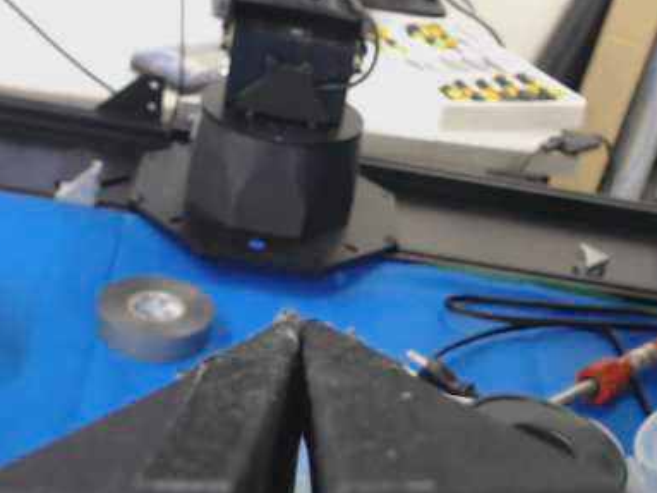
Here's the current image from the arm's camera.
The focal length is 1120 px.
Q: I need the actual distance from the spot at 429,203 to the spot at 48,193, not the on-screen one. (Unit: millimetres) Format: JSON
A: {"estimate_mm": 302}
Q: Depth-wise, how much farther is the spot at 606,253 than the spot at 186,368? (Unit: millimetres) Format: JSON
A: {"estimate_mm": 253}
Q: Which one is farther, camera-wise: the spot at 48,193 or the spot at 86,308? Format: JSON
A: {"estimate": "spot at 48,193"}
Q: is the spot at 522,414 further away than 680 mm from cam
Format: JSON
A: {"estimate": false}
